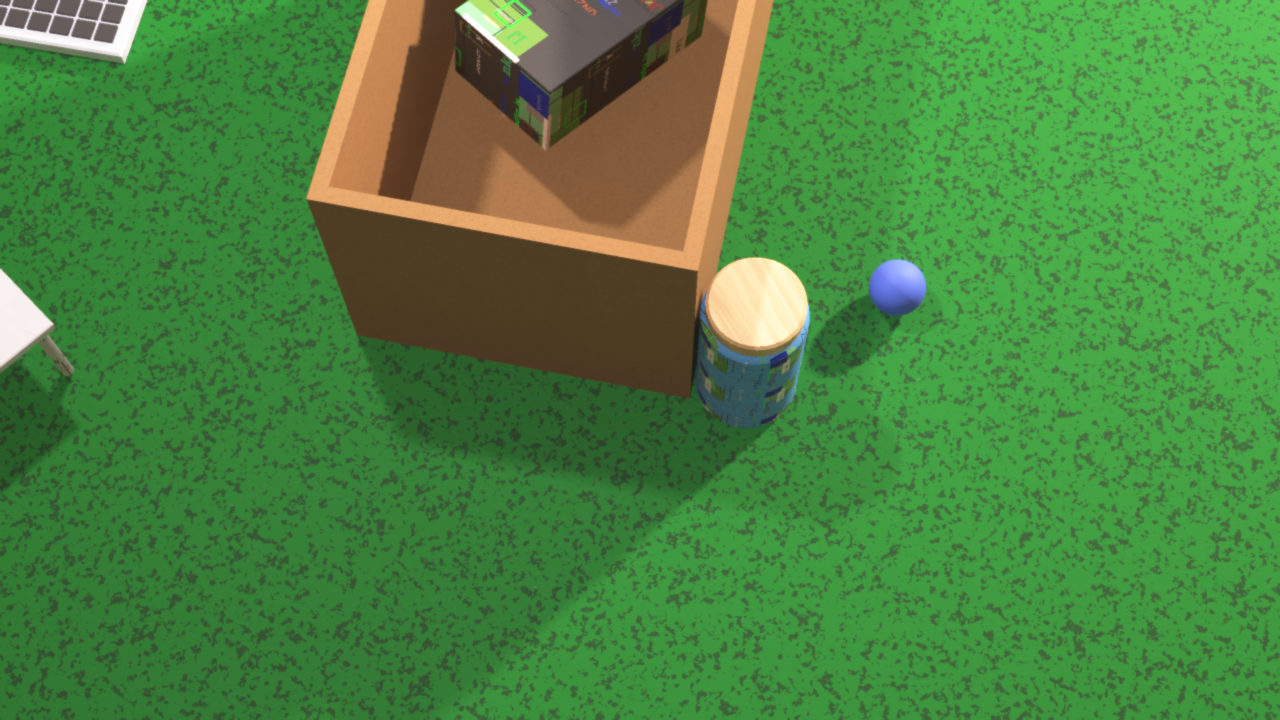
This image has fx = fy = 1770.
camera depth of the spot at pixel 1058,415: 1.33 m
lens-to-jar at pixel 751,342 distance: 1.19 m
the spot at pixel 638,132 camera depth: 1.42 m
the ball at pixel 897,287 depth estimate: 1.33 m
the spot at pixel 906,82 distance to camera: 1.44 m
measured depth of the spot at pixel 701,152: 1.42 m
